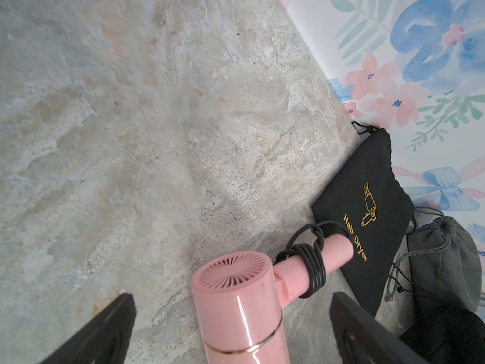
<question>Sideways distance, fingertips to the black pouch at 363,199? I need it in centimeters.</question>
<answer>right: 22.6 cm</answer>
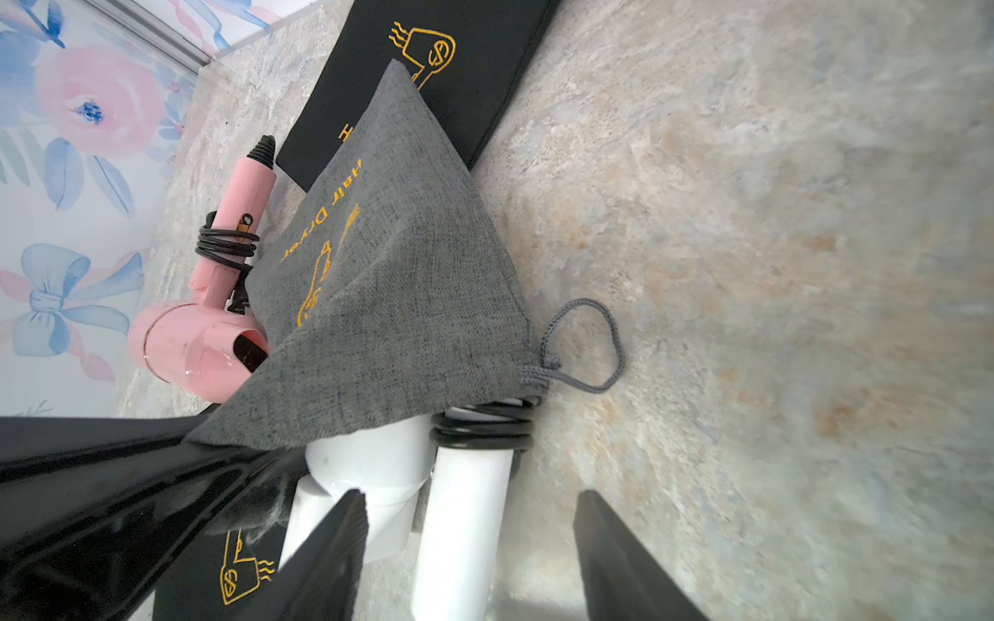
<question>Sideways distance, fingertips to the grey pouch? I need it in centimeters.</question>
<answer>left: 4.1 cm</answer>
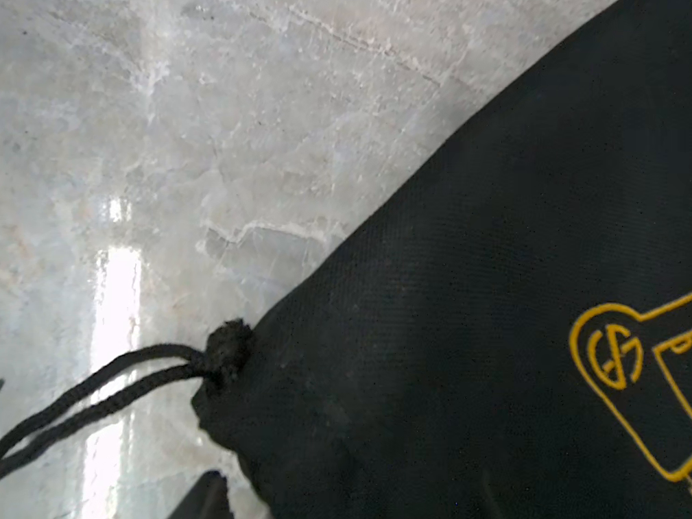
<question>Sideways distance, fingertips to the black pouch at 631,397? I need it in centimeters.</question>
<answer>right: 7.8 cm</answer>
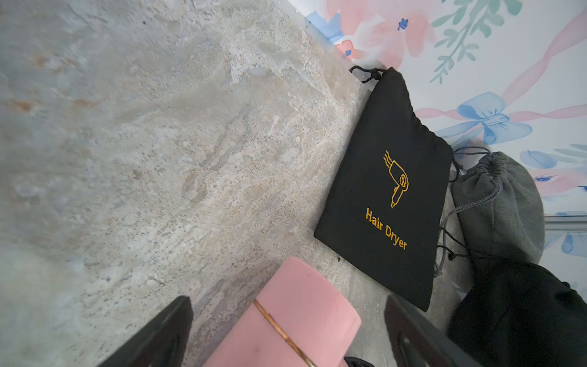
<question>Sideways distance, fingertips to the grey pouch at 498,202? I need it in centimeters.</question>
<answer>right: 32.0 cm</answer>
